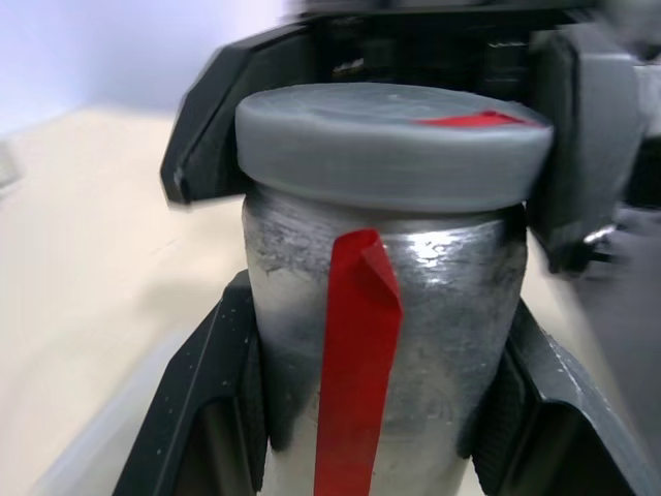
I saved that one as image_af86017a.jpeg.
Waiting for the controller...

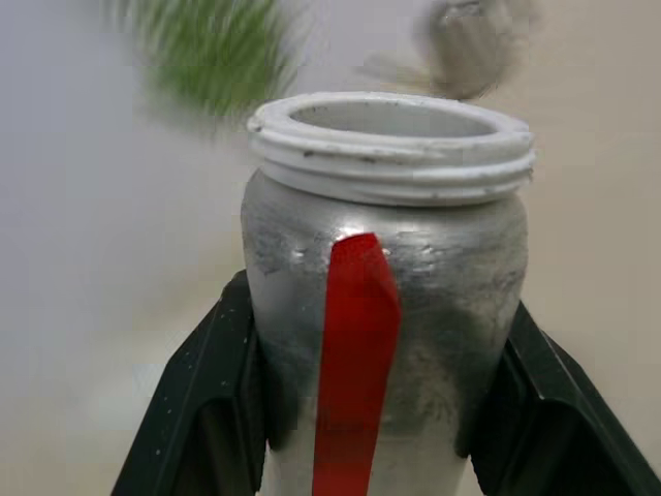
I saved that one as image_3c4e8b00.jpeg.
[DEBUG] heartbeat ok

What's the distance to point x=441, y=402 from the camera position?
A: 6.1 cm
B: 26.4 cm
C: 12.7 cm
A
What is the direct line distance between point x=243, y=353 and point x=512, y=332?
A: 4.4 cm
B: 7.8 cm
A
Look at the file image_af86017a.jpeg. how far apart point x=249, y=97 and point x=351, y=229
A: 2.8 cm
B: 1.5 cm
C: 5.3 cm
A
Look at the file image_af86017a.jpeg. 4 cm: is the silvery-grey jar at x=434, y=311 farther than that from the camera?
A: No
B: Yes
B
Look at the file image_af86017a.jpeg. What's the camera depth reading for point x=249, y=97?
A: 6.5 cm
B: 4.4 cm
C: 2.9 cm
A
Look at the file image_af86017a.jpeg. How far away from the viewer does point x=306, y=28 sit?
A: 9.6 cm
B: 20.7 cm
A
